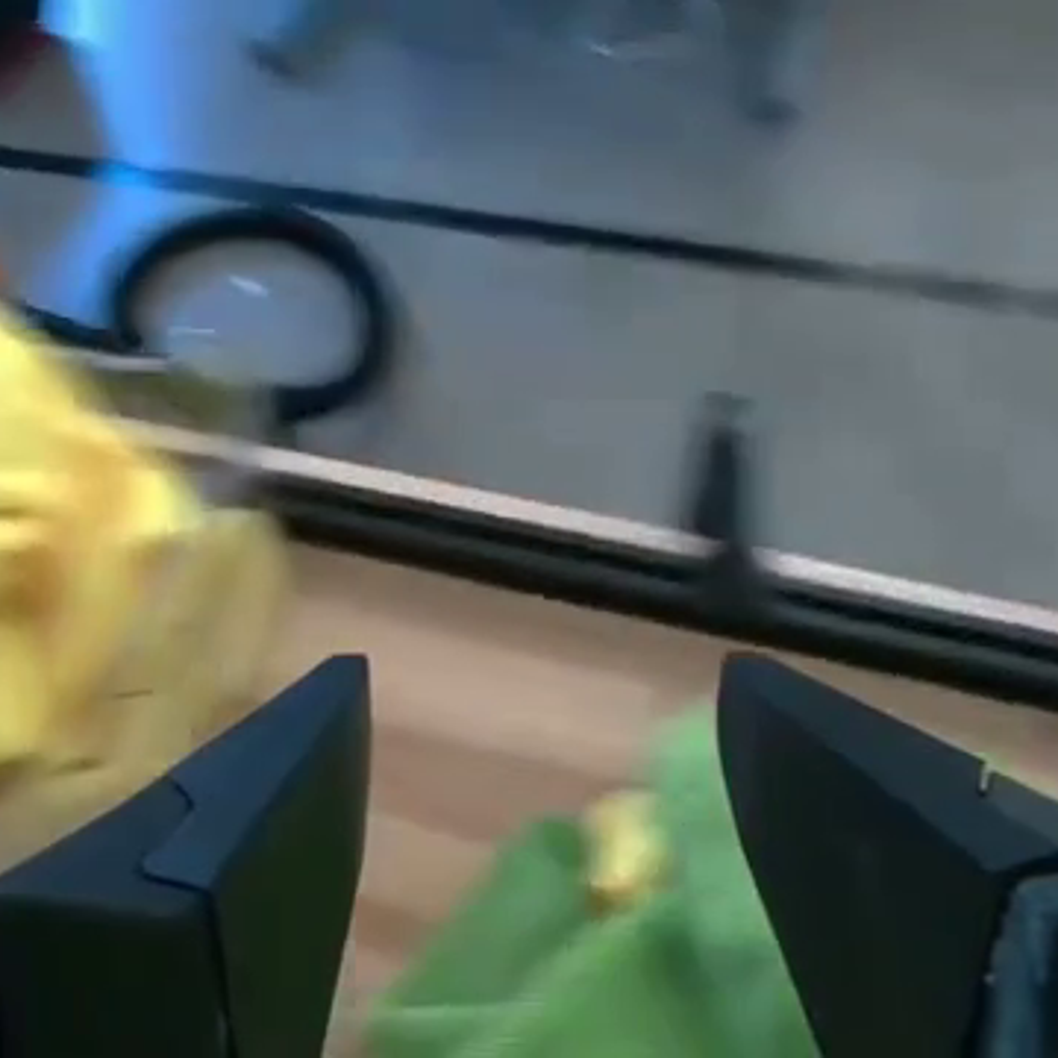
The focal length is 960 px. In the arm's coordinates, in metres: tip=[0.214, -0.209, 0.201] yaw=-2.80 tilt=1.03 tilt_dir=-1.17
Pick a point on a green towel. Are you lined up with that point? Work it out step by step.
Green towel: pixel (539, 983)
Spot straight below the gripper: (569, 998)
Gap right in the picture ≈ -0.007 m
Gap up in the picture ≈ 0.006 m
Picture right, in the arm's axes = (cos(yaw), sin(yaw)) = (cos(-2.80), sin(-2.80)) = (-0.942, -0.335)
Picture up, in the arm's axes = (-sin(yaw), cos(yaw)) = (0.335, -0.942)
Move = gap right × picture right + gap up × picture up = -0.007 × (-0.942, -0.335) + 0.006 × (0.335, -0.942) = (0.009, -0.003) m
Target = tip + move = (0.214, -0.209) + (0.009, -0.003) = (0.223, -0.212) m
Length of the move = √(0.009² + (-0.003)²) = 0.009 m
Lined up (within 0.02 m)? 0.009 < 0.02, so yes
